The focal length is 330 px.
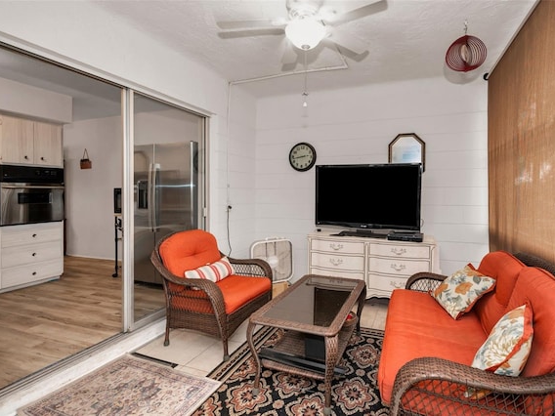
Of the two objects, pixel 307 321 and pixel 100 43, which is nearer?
pixel 307 321

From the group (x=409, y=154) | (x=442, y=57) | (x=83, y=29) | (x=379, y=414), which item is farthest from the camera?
(x=409, y=154)

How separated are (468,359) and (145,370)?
2065 mm

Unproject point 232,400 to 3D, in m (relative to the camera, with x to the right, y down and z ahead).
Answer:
(-0.28, 1.17, 2.03)

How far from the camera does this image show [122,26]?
2.67 meters

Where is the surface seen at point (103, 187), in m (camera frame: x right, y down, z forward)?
(-3.18, -0.38, 6.07)

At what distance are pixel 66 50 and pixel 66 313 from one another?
8.35 feet

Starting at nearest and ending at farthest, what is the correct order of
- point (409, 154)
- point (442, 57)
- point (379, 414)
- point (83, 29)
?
point (379, 414), point (83, 29), point (442, 57), point (409, 154)

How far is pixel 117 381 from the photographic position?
7.39 feet

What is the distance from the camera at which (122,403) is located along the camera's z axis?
202 centimetres

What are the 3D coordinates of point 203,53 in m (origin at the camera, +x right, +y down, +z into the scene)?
(-0.73, -1.54, 3.31)

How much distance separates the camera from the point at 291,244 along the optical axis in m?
4.59

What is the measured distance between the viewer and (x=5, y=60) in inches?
137

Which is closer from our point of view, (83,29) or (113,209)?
(83,29)

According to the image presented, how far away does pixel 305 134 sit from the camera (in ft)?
14.9

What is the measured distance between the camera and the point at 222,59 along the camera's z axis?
345cm

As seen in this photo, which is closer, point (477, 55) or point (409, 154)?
point (477, 55)

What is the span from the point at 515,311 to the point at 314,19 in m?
1.89

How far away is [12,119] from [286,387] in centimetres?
482

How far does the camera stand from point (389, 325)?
208 cm

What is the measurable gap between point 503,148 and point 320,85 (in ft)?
7.03

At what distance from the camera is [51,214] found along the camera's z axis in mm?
4812

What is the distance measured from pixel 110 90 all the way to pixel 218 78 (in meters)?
1.52
